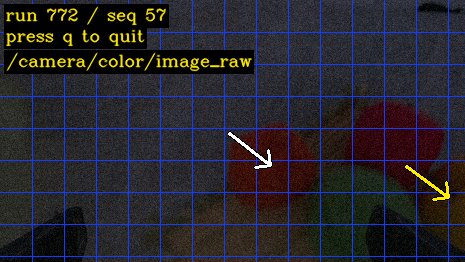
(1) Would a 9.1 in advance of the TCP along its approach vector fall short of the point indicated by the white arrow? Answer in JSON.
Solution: {"value": false}
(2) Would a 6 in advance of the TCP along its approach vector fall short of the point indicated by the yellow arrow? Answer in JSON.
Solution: {"value": false}
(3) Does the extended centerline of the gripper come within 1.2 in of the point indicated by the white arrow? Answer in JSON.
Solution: {"value": false}
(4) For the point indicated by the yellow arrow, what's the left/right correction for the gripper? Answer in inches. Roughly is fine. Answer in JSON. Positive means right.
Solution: {"right_in": 5}
